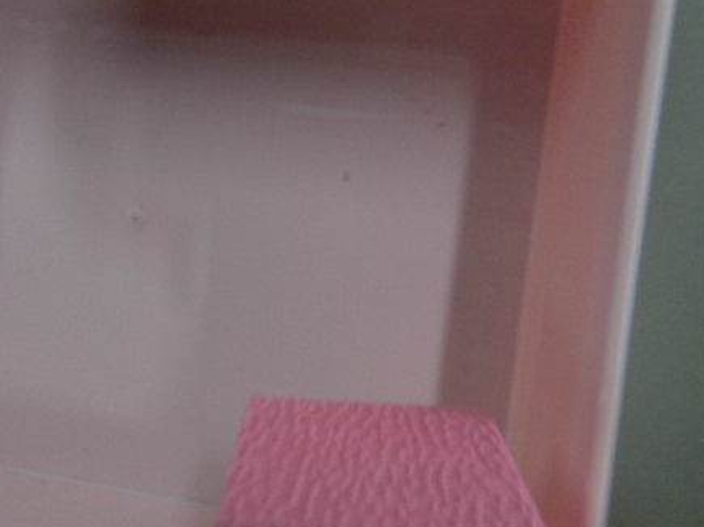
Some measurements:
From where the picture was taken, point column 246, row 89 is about 28.4 centimeters away.
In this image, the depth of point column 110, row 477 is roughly 29.8 centimeters.
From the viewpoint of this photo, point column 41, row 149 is 29.4 centimeters away.
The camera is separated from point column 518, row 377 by 27.7 centimeters.
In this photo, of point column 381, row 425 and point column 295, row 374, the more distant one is point column 295, row 374.
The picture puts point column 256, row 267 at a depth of 28.6 centimeters.
